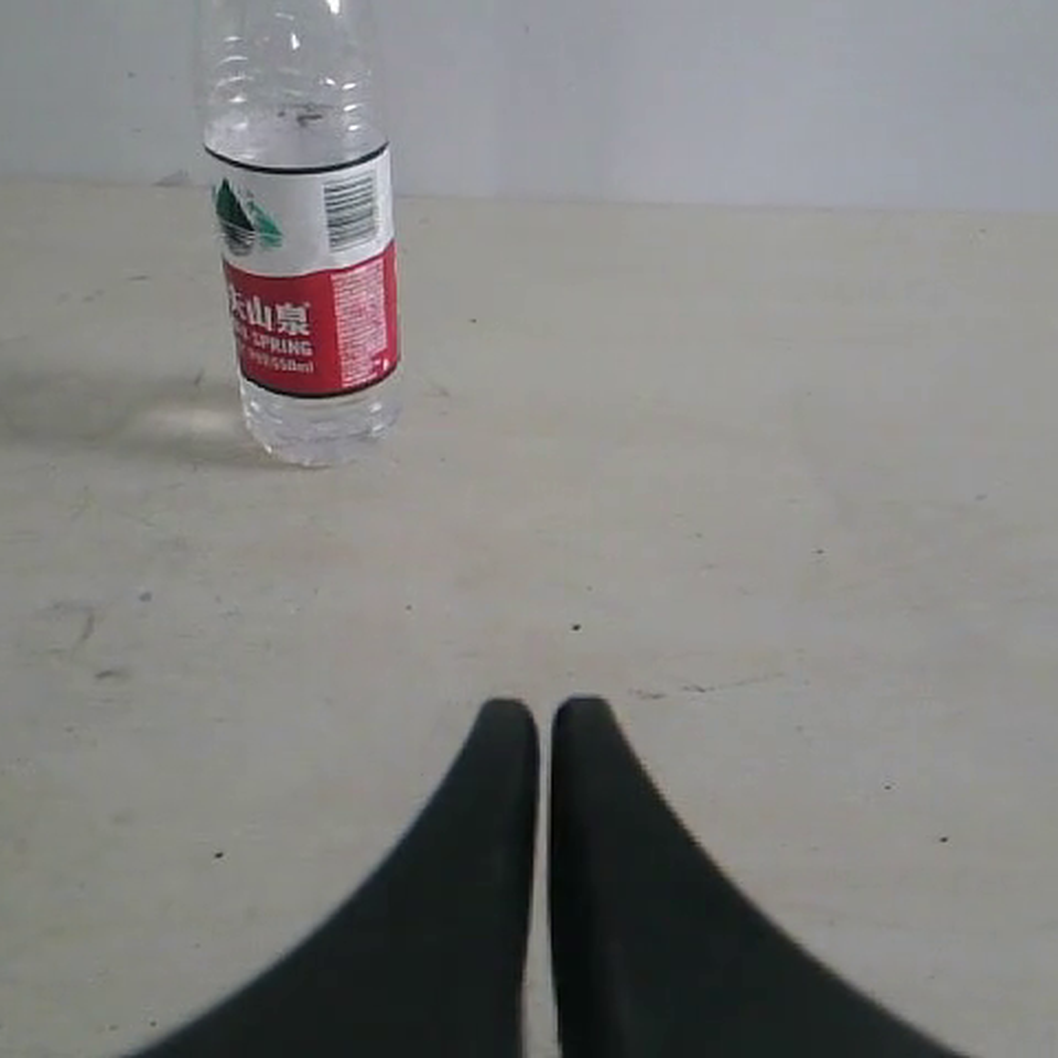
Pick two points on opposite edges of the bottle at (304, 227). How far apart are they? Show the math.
Physical size ~ 6.1 cm
Edge pixels: (220, 237), (391, 217)
Apparent size = sqrt((391 - 220)**2 + (237 - 217)**2) = 172 px
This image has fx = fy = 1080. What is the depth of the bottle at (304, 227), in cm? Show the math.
Depth = focal length * physical size / apparent size = 1080 * 6.1 / 172 = 38.3 cm
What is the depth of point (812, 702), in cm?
34.7
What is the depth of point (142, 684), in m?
0.345
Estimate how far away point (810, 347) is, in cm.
52.9
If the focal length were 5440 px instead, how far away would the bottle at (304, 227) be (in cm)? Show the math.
Depth = focal length * physical size / apparent size = 5440 * 6.1 / 172 = 192.9 cm
